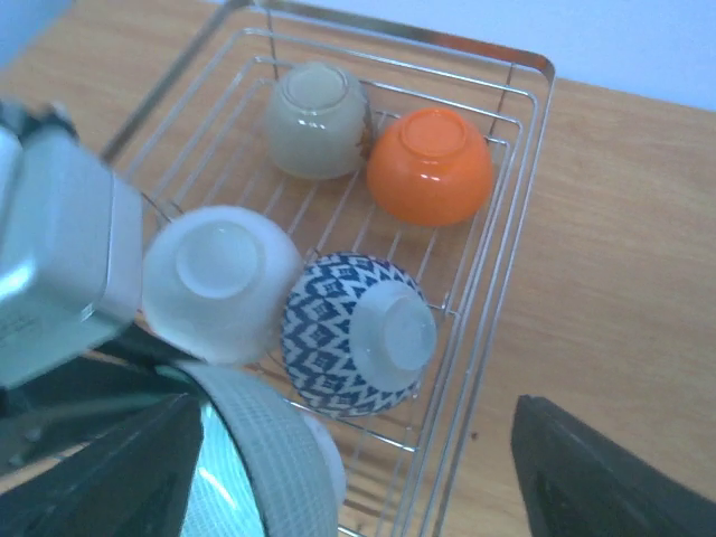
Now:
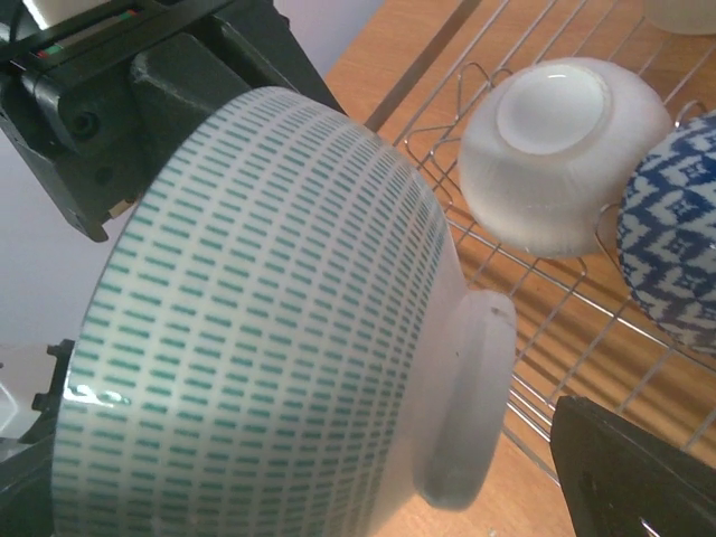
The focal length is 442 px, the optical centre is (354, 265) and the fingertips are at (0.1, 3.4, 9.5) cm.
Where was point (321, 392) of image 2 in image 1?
out of view
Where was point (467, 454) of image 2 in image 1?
out of view
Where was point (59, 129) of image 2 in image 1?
out of view
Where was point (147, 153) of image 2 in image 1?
out of view
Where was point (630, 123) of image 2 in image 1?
[276, 266]
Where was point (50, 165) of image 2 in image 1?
out of view
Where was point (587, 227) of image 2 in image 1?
[260, 346]
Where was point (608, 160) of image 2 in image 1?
[266, 297]
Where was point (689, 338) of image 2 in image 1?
[334, 414]
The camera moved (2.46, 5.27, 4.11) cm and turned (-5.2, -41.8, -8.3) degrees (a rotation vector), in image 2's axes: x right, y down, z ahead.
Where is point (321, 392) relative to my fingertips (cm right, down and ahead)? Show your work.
Same point in image 1: out of view, so can't triangulate
Depth ~ 6.2 cm
Right of the camera = (x - centre x) * depth / focal length = (321 - 354) * 6.2 / 442 = -0.5 cm
Down from the camera = (y - centre y) * depth / focal length = (392 - 265) * 6.2 / 442 = 1.8 cm
Offset = (right, down, depth) - fingertips = (-0.5, 1.8, 6.2) - (0.1, 3.4, 9.5) = (-0.6, -1.6, -3.3) cm
Would closing now pinch that exact spot? no
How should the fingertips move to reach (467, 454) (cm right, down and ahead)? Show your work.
Same point in image 1: out of view, so can't triangulate
Depth ~ 7.7 cm
Right of the camera = (x - centre x) * depth / focal length = (467 - 354) * 7.7 / 442 = 2.0 cm
Down from the camera = (y - centre y) * depth / focal length = (454 - 265) * 7.7 / 442 = 3.3 cm
Offset = (right, down, depth) - fingertips = (2.0, 3.3, 7.7) - (0.1, 3.4, 9.5) = (1.9, -0.1, -1.8) cm
Would closing now pinch that exact spot? yes
